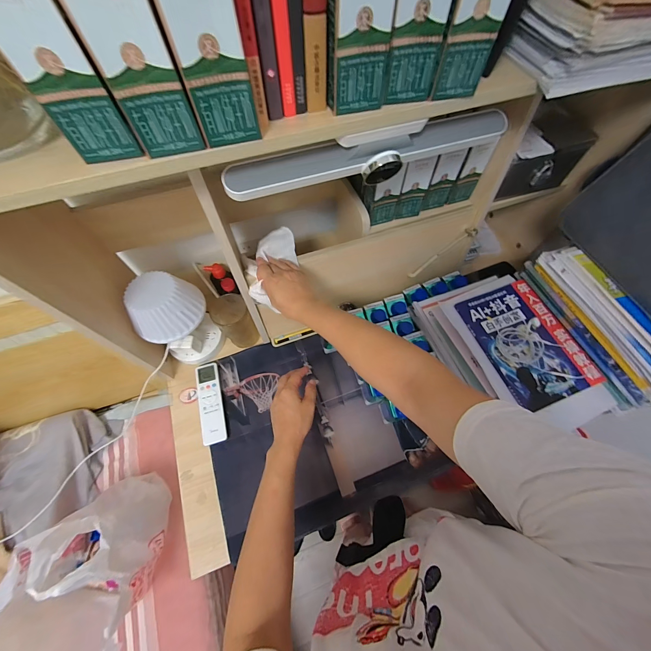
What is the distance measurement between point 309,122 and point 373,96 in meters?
0.074

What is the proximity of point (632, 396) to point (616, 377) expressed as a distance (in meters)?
0.037

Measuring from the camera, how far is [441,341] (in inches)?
22.68

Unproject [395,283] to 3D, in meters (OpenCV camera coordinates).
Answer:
(0.169, -0.100, 0.680)

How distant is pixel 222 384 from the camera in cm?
65.2

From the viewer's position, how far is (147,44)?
0.215 meters

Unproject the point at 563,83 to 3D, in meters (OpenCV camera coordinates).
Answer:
(0.282, -0.286, 0.335)

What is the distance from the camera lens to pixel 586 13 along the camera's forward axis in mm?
299

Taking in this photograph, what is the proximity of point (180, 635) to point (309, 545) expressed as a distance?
1.829 ft

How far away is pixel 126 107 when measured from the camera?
0.242 m

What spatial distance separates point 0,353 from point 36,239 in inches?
19.62

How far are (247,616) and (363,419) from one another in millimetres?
381

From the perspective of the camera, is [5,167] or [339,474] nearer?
[5,167]

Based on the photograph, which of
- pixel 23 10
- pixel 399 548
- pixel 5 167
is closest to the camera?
pixel 23 10

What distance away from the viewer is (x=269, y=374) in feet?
2.203

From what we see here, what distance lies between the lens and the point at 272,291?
46.5 cm

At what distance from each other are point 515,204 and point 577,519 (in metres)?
0.845

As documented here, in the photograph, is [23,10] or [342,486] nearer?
[23,10]

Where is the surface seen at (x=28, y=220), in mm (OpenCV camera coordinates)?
(-387, -137, 374)

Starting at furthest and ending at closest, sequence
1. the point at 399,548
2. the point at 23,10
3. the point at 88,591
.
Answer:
the point at 88,591, the point at 399,548, the point at 23,10

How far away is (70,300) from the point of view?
1.359 ft

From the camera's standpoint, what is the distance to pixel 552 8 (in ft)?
1.045

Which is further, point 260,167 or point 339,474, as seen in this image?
point 339,474
